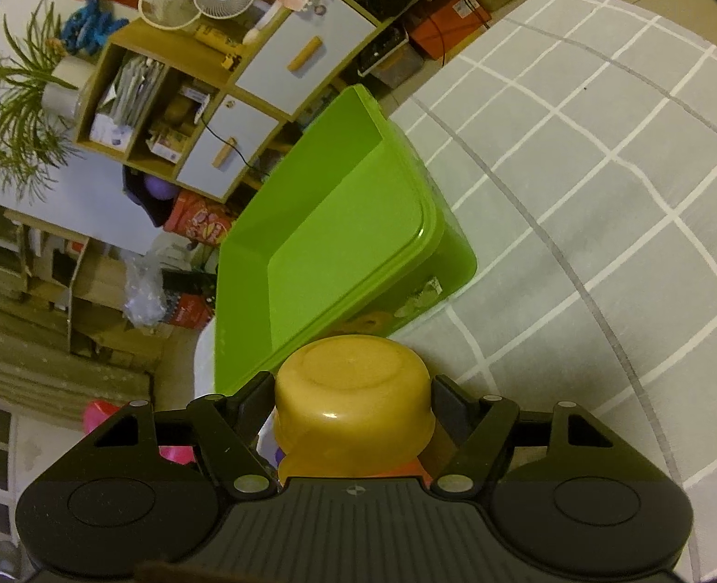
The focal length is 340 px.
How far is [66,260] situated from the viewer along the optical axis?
152.4 centimetres

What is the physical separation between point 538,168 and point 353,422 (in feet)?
0.617

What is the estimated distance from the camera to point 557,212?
173mm

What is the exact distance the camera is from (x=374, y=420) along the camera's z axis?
10.5cm

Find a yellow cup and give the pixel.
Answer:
(354, 405)

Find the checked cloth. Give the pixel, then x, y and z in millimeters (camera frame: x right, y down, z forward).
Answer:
(586,198), at (130, -54, 160)

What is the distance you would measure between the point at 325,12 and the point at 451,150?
712mm

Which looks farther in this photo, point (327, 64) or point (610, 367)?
point (327, 64)

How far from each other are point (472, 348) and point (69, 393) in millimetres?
2350

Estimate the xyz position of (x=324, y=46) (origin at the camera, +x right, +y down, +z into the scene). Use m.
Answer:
(-0.086, -0.632, 0.722)

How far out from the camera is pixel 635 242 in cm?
13.5

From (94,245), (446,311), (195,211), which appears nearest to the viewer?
(446,311)

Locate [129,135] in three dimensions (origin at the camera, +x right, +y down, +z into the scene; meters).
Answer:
(-0.703, -0.488, 0.810)

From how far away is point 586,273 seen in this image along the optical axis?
0.153 m

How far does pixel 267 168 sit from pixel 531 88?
39.48 inches

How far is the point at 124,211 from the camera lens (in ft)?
4.295

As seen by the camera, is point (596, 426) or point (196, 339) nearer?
point (596, 426)

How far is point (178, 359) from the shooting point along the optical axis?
1.745 m

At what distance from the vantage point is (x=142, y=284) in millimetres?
1118
